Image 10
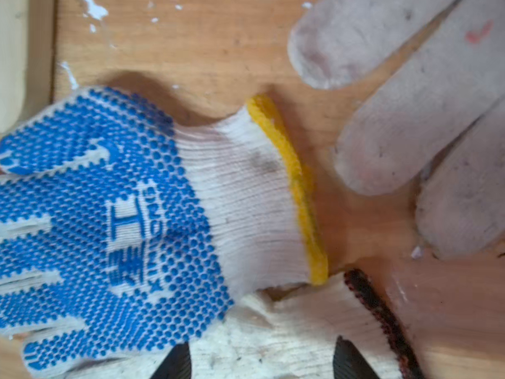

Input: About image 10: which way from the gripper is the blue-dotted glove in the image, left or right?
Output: left
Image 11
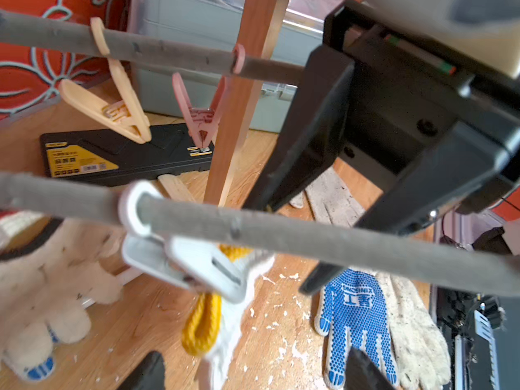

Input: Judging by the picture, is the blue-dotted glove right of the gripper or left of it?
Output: right
